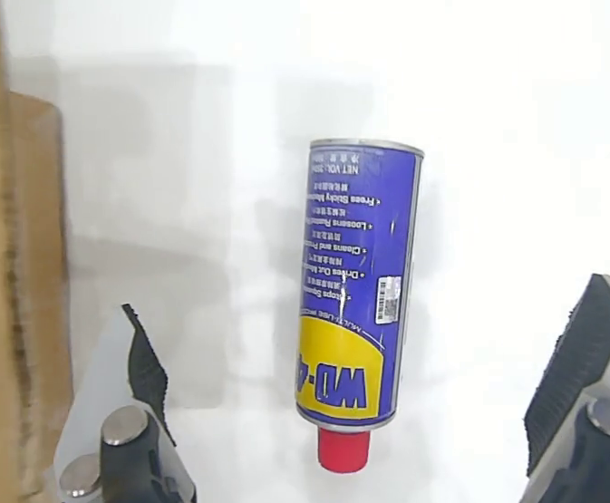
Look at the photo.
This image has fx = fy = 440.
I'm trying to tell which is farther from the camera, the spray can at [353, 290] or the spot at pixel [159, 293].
spot at pixel [159, 293]
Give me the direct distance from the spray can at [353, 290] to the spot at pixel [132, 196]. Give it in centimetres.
17.1
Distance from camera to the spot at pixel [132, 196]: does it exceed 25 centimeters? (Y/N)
Y
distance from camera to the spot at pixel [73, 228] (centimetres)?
32.5
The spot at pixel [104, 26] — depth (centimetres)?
30.8
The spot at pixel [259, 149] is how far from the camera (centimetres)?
30.3
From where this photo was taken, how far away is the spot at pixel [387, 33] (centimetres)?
28.3
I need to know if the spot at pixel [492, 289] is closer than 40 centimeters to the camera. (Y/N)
Y
